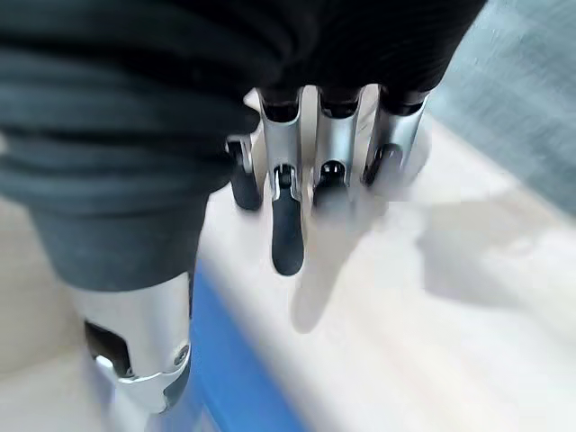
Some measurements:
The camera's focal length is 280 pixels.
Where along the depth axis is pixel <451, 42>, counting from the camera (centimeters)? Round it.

6 cm

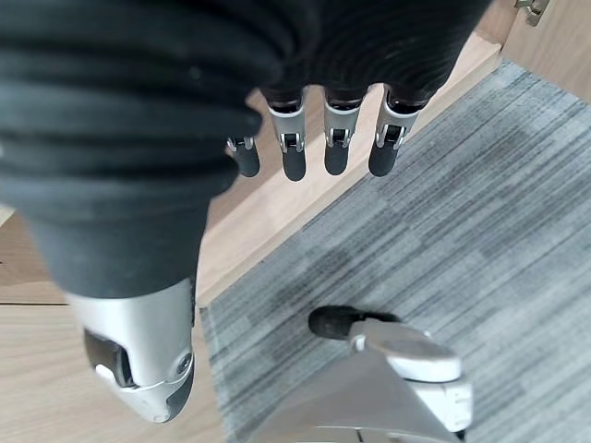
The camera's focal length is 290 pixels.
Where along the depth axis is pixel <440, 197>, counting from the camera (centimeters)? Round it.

58 cm

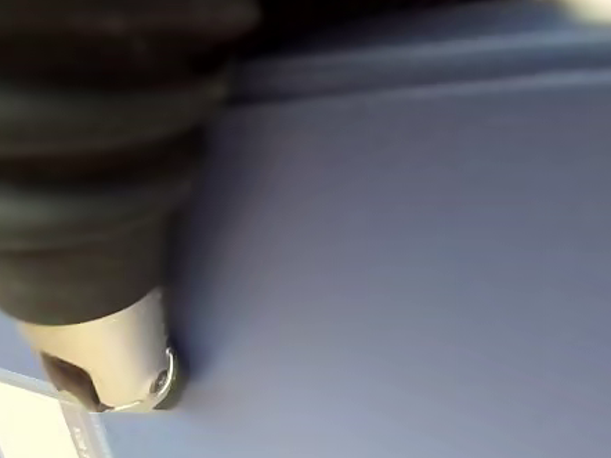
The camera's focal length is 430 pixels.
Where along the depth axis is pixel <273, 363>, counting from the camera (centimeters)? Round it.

11 cm

